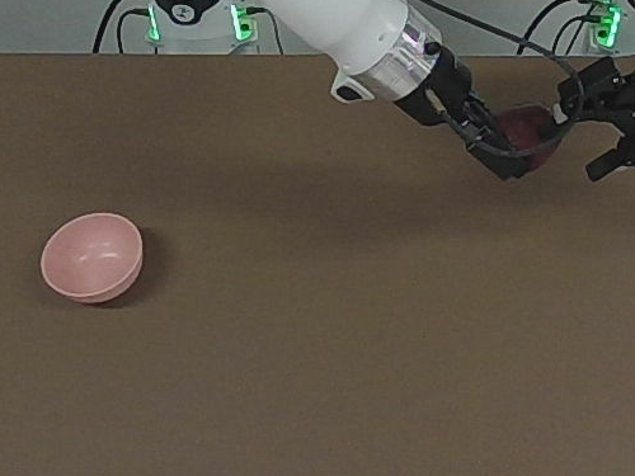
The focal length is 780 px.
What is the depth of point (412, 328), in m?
0.962
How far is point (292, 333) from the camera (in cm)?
95.5
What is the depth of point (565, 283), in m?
0.999
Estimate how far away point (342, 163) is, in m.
1.111
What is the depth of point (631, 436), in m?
0.883
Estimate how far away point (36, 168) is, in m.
1.098
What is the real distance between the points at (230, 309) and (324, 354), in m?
0.134
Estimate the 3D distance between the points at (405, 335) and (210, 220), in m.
0.312
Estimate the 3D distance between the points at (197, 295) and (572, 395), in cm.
47.5
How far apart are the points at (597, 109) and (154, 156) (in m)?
0.656
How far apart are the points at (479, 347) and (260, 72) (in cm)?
56.0
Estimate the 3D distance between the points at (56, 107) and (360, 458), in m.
0.704
